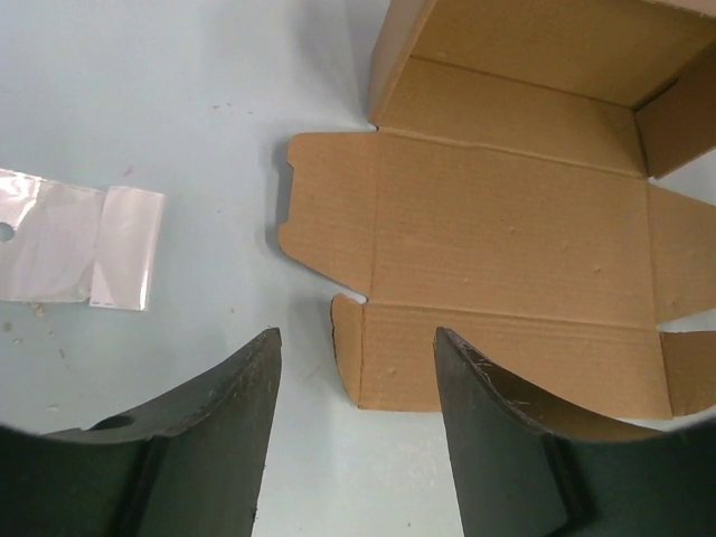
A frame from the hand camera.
For alignment with the box at (498, 215), the direction of travel is right.
The estimated depth of the box at (498, 215) from the camera is 22.6 cm.
